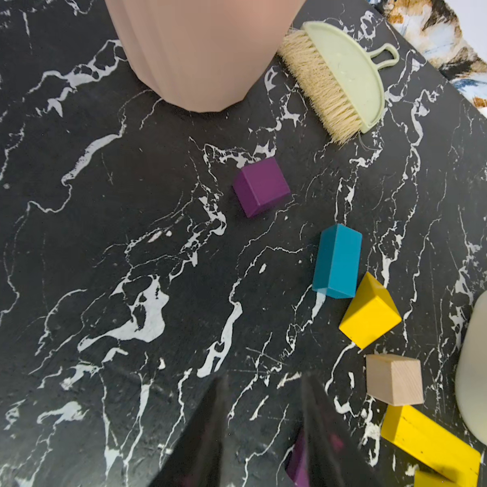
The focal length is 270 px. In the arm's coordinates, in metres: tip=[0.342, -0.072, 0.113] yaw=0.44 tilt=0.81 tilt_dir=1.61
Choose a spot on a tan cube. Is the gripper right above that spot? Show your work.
Tan cube: at (393, 374)
Spot straight below the gripper: (210, 353)
Gap right in the picture ≈ 0.127 m
Gap up in the picture ≈ -0.016 m
Picture right, in the arm's axes = (cos(yaw), sin(yaw)) = (cos(0.44), sin(0.44)) = (0.905, 0.426)
Picture up, in the arm's axes = (-sin(yaw), cos(yaw)) = (-0.426, 0.905)
Move = gap right * picture right + gap up * picture up = 0.127 * (0.905, 0.426) + (-0.016) * (-0.426, 0.905) = (0.122, 0.040) m
New position = tip + move = (0.342, -0.072) + (0.122, 0.040) = (0.464, -0.032) m
Distance to move = sqrt(0.122^2 + 0.040^2) = 0.128 m
Lined up (within 0.02 m)? 0.128 >= 0.02, so no
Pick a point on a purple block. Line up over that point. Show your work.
Purple block: at (260, 185)
Spot straight below the gripper: (210, 353)
Gap right in the picture ≈ 0.024 m
Gap up in the picture ≈ 0.108 m
Picture right, in the arm's axes = (cos(yaw), sin(yaw)) = (cos(0.44), sin(0.44)) = (0.905, 0.426)
Picture up, in the arm's axes = (-sin(yaw), cos(yaw)) = (-0.426, 0.905)
Move = gap right * picture right + gap up * picture up = 0.024 * (0.905, 0.426) + 0.108 * (-0.426, 0.905) = (-0.024, 0.108) m
New position = tip + move = (0.342, -0.072) + (-0.024, 0.108) = (0.318, 0.036) m
Distance to move = sqrt((-0.024)^2 + 0.108^2) = 0.111 m
Lined up already (within 0.02 m)? 0.111 >= 0.02, so no
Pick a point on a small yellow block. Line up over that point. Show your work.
Small yellow block: at (414, 433)
Spot straight below the gripper: (210, 353)
Gap right in the picture ≈ 0.156 m
Gap up in the picture ≈ -0.060 m
Picture right, in the arm's axes = (cos(yaw), sin(yaw)) = (cos(0.44), sin(0.44)) = (0.905, 0.426)
Picture up, in the arm's axes = (-sin(yaw), cos(yaw)) = (-0.426, 0.905)
Move = gap right * picture right + gap up * picture up = 0.156 * (0.905, 0.426) + (-0.060) * (-0.426, 0.905) = (0.167, 0.012) m
New position = tip + move = (0.342, -0.072) + (0.167, 0.012) = (0.509, -0.060) m
Distance to move = sqrt(0.167^2 + 0.012^2) = 0.167 m
Lined up already (within 0.02 m)? 0.167 >= 0.02, so no
